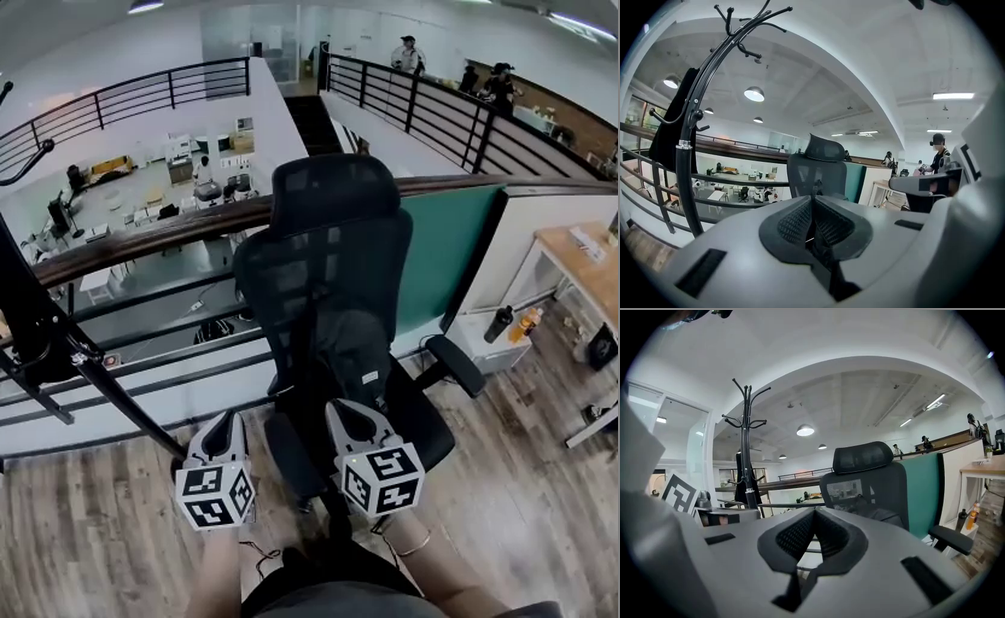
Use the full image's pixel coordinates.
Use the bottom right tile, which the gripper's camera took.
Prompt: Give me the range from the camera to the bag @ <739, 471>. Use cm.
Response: 45.4 centimetres

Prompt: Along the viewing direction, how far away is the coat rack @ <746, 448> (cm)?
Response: 45.1 centimetres

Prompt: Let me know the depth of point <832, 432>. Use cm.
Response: 531.0 centimetres

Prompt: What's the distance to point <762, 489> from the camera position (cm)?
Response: 81.7 centimetres

